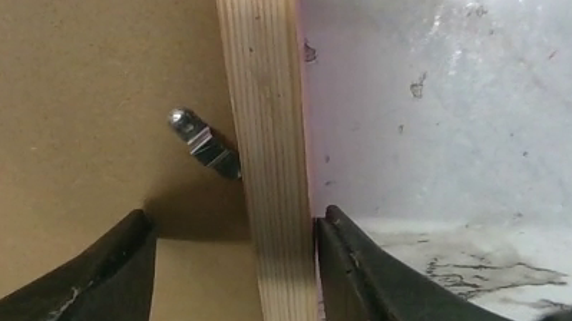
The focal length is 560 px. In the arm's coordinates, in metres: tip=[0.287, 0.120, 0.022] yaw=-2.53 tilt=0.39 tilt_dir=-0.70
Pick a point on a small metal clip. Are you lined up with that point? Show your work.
Small metal clip: pixel (208, 146)
Going straight down, the gripper lands at: (245, 211)
Gap right in the image ≈ -0.009 m
Gap up in the image ≈ 0.020 m
Image right, in the arm's axes = (cos(yaw), sin(yaw)) = (cos(-2.53), sin(-2.53)) = (-0.819, -0.574)
Image up, in the arm's axes = (-sin(yaw), cos(yaw)) = (0.574, -0.819)
Move = gap right × image right + gap up × image up = -0.009 × (-0.819, -0.574) + 0.020 × (0.574, -0.819) = (0.019, -0.011) m
New position = tip + move = (0.287, 0.120) + (0.019, -0.011) = (0.306, 0.109) m
Distance to move = √(0.019² + (-0.011)²) = 0.022 m
Lined up (within 0.02 m)? 0.022 ≥ 0.02, so no
